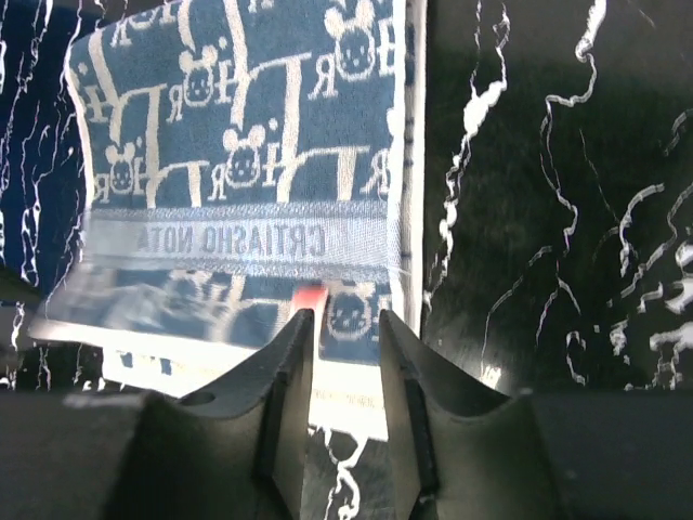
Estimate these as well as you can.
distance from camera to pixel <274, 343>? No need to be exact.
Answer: 11 centimetres
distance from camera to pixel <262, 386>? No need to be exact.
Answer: 8 centimetres
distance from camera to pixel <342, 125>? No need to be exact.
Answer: 24 centimetres
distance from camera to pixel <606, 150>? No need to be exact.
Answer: 19 centimetres
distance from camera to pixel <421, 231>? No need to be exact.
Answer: 22 centimetres
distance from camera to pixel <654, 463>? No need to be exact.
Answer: 3 centimetres
